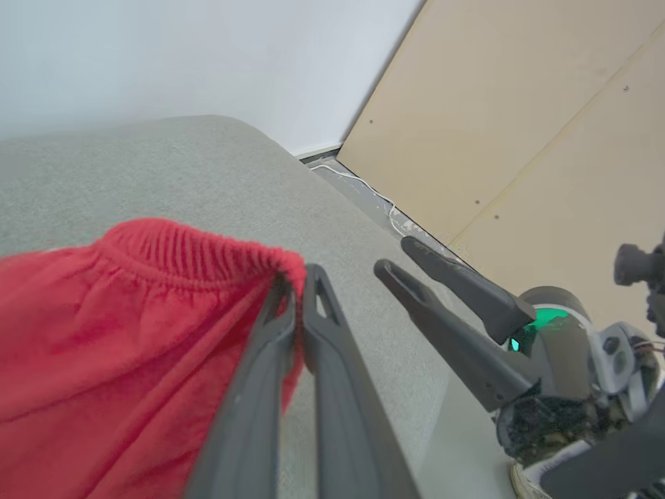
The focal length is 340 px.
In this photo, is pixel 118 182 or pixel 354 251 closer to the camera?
pixel 118 182

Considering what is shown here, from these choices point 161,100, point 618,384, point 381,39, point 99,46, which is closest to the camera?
point 618,384

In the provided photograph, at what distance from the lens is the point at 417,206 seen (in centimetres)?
115.5

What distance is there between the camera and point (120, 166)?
33.7 cm

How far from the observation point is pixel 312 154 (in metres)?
1.191

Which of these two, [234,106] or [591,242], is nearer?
[234,106]

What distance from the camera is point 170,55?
0.503m

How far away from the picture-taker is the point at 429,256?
0.215 meters

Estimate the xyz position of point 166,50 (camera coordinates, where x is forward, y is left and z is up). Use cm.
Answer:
(49.3, 25.9, 31.2)

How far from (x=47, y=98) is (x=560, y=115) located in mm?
1045

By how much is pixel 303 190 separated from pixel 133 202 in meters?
0.239

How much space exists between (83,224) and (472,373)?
30.1 cm

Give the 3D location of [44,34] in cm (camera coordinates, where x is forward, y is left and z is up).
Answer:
(34.6, 33.8, 25.5)

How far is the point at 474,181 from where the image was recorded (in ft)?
3.449

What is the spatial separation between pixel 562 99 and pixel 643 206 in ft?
0.998

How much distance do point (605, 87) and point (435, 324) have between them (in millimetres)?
936

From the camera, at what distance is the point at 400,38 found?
1.112 m

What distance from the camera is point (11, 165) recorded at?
0.273 meters

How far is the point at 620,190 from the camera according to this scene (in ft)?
2.745

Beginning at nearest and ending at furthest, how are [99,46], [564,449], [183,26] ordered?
[564,449], [99,46], [183,26]

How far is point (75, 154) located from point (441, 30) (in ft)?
3.323

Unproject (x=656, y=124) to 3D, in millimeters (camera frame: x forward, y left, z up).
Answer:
(759, -686, 265)

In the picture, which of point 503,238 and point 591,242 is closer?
point 591,242
